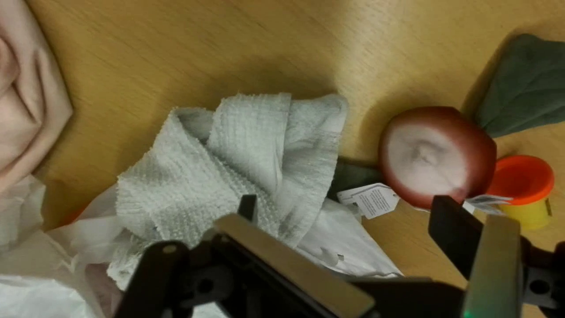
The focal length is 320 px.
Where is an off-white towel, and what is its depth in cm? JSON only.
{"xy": [256, 148], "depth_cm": 23.1}
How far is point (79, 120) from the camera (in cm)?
26.7
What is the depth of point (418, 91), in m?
0.266
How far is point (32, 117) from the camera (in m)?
0.241
